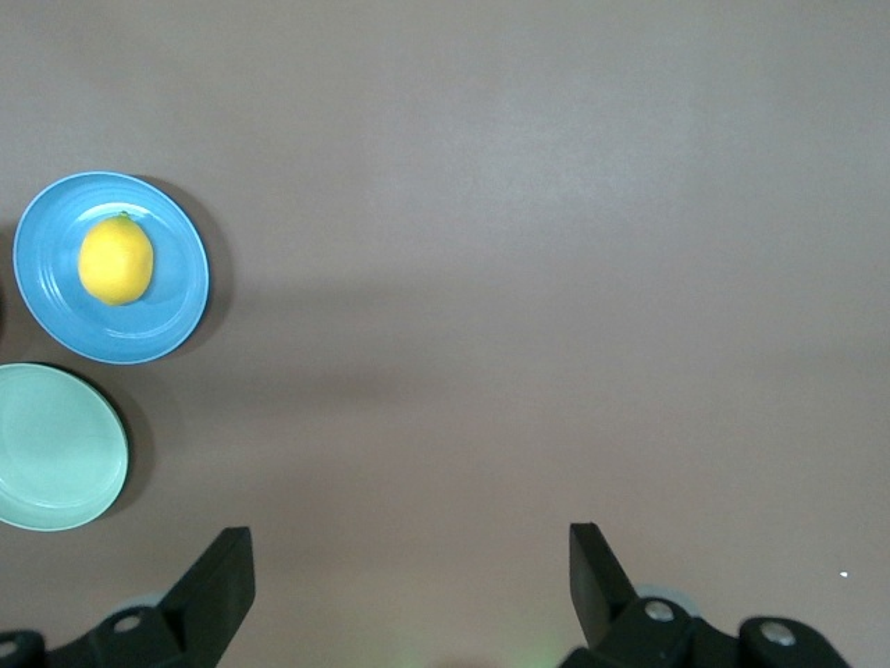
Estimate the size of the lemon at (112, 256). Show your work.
Real span ~ 7.8 cm
Endpoints: (97, 225), (134, 299)
Span in the image = sqrt((134 - 97)**2 + (299 - 225)**2) = 83 px
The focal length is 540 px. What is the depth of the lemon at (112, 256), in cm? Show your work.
Depth = focal length * real span / span in the image = 540 * 7.8 / 83 = 50.7 cm
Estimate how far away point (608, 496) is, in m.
0.627
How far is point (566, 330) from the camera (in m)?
0.591
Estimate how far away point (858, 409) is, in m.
0.606
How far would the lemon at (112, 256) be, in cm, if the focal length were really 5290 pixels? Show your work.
Depth = focal length * real span / span in the image = 5290 * 7.8 / 83 = 497.1 cm
